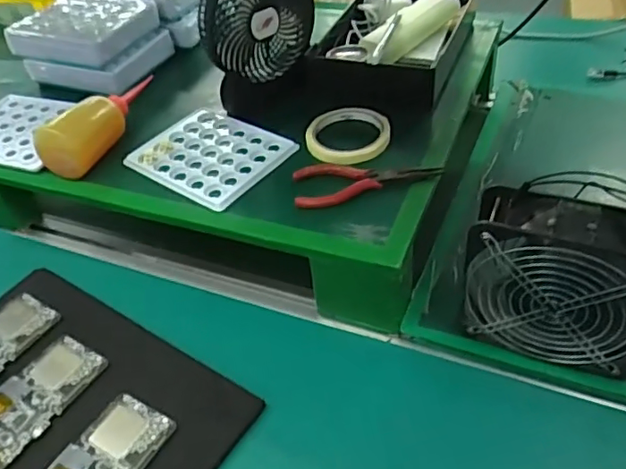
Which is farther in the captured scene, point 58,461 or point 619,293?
point 58,461

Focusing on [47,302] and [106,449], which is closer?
[106,449]

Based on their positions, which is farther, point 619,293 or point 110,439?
point 110,439

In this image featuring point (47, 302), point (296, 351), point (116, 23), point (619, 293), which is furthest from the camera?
point (116, 23)

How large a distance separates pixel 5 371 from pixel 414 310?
0.415m

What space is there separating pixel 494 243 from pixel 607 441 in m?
0.213

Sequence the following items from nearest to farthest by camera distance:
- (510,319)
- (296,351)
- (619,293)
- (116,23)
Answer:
(619,293) → (510,319) → (296,351) → (116,23)

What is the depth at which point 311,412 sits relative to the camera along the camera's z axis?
1.711ft

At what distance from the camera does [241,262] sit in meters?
0.689

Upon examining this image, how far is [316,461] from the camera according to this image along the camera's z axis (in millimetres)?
500

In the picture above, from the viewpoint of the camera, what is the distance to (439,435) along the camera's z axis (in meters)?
0.505

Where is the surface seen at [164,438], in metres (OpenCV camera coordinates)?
(-0.131, 0.181, 0.509)

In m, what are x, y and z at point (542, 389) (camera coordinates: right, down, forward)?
(0.206, 0.139, 0.513)

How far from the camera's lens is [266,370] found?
1.813 ft

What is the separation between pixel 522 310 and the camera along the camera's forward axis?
481 millimetres

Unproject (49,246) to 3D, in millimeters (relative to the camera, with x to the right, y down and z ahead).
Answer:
(-336, 15, 731)

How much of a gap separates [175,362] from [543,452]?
352 mm

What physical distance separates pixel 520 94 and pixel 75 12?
63.6 centimetres

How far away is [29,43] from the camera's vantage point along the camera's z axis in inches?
29.59

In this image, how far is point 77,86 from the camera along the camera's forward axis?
2.496 feet

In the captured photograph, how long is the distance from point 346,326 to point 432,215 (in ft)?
0.605

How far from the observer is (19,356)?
58.9 cm

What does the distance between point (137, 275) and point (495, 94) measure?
0.573 meters
